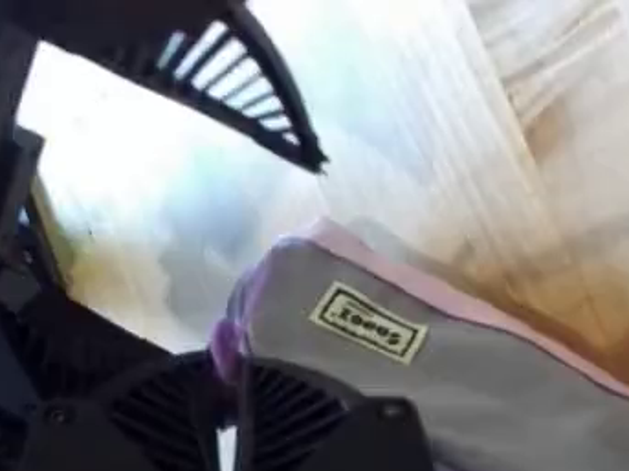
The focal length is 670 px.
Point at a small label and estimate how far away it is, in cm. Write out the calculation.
Location: (349, 314)
Endpoints: (322, 300), (417, 348)
Apparent size = √((417 - 322)² + (348 - 300)²) = 106 px
Real size ≈ 3.8 cm
Distance = focal length × real size / apparent size = 670 × 3.8 / 106 = 24.0 cm
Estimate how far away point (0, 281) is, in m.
0.256
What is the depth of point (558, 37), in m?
0.266
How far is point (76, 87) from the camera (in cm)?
41.9
